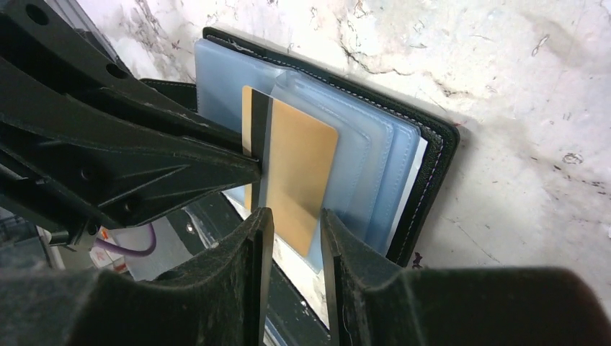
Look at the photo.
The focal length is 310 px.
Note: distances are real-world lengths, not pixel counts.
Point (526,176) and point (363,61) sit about 7.0 cm from each other.
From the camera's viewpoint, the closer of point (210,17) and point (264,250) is point (264,250).
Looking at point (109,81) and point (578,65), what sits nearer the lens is point (578,65).
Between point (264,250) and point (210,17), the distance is 14.8 cm.
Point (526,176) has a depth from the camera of 9.4 cm.
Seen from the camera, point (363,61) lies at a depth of 12.3 cm.
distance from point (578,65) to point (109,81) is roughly 17.1 cm
